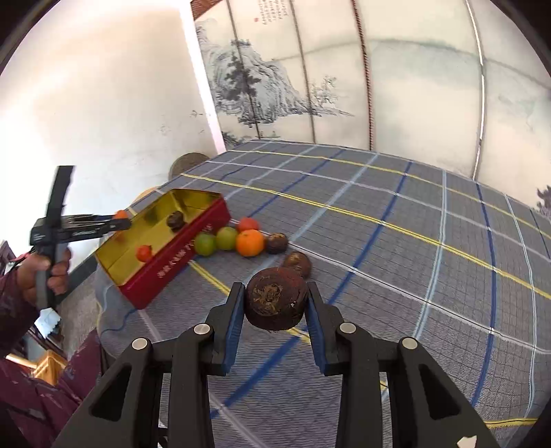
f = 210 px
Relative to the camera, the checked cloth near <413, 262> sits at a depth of 237 mm.
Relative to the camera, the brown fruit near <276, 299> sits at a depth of 102 mm.
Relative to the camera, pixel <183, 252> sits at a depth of 301 mm.
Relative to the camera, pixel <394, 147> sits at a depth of 760 mm.
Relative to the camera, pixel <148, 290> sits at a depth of 254 mm.
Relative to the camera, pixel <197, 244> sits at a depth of 304 mm.
